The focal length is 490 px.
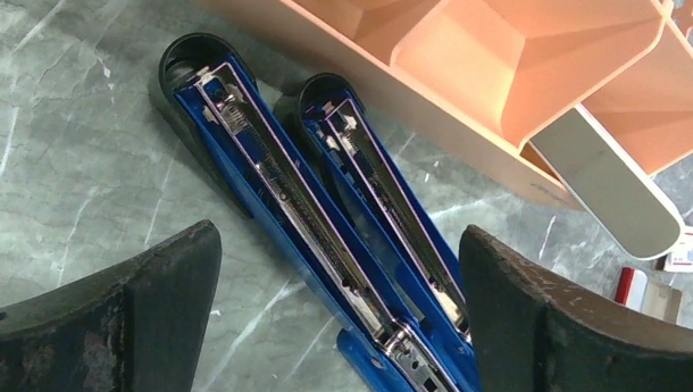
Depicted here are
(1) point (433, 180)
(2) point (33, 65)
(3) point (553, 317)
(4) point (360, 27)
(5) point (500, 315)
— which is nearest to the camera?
(3) point (553, 317)

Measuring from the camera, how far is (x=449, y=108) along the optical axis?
0.188 m

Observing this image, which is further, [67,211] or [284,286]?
[284,286]

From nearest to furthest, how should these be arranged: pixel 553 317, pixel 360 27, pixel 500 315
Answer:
pixel 553 317 → pixel 500 315 → pixel 360 27

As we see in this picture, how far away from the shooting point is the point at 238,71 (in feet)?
0.513

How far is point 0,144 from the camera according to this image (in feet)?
0.477

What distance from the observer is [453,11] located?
0.664 feet

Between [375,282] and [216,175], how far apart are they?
0.251ft

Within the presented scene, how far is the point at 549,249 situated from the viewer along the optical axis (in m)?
0.306

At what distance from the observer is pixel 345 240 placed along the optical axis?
0.190m

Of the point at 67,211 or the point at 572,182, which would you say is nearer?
the point at 67,211

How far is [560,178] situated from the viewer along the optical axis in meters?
0.231

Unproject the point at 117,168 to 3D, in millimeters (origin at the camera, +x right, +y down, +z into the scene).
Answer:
(-76, -9, 164)

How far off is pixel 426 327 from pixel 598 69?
13.1 cm

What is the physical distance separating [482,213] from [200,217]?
6.04 inches

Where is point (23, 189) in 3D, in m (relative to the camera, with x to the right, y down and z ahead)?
(-0.098, -0.002, 0.150)

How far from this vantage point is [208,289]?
141 millimetres

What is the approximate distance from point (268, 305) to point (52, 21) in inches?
4.93

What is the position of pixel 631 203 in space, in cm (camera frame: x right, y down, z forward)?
(12.9, 0.4, 21.8)

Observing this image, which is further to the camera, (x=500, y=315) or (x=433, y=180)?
(x=433, y=180)

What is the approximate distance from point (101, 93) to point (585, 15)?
185 mm

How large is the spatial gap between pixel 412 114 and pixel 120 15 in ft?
0.376

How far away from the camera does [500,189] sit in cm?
27.2
